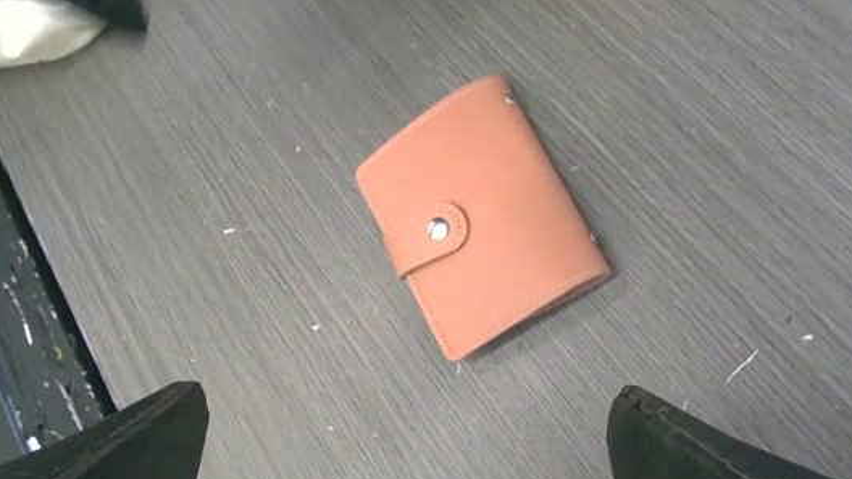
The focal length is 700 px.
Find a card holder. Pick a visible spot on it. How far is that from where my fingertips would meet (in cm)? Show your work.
Where the fingertips would meet: pixel (400, 401), depth ≈ 14.9 cm
Card holder: pixel (491, 250), depth ≈ 29.0 cm
Ahead = object depth - fingertip depth = 29.0 - 14.9 = 14.1 cm
Right of the fingertips ≈ 3.5 cm
Down from the fingertips ≈ -4.5 cm
Total distance = √(ahead² + right² + down²) = √(14.1² + 3.5² + (-4.5)²) = 15.2 cm
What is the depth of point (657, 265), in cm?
28.0
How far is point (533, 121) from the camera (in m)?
0.310
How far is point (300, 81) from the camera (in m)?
0.368
